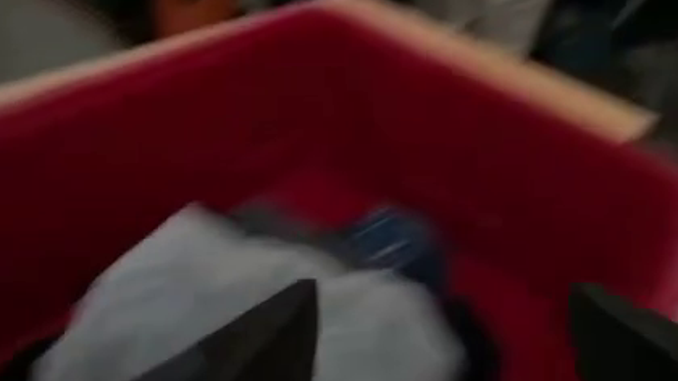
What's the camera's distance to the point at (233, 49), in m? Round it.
0.46m
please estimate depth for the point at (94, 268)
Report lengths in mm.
460mm
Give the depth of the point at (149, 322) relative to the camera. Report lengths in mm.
319mm
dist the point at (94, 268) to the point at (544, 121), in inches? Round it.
16in
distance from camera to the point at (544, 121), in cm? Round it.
43cm
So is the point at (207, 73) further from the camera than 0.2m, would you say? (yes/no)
Yes
